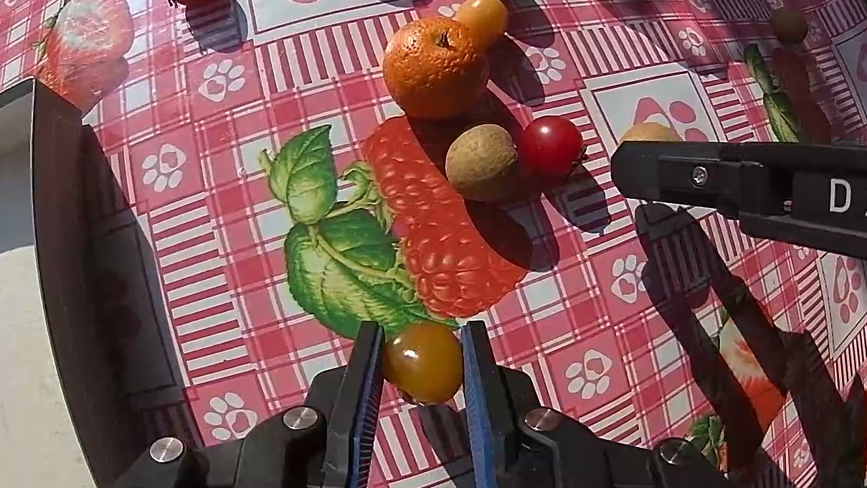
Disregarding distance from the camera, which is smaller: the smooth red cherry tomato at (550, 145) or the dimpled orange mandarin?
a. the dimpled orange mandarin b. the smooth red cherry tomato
b.
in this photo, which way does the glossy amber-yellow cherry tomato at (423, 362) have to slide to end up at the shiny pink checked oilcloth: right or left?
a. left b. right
b.
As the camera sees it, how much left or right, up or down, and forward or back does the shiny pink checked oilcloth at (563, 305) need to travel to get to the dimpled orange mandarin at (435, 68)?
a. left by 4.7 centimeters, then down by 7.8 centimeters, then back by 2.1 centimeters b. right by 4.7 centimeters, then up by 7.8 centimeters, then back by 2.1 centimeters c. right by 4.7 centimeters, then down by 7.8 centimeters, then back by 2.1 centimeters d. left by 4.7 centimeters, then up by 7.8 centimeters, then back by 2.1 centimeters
d.
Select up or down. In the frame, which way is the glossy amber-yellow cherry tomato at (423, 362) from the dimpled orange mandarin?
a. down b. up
a.
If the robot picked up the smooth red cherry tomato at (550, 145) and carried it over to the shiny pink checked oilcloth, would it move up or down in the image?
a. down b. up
a.
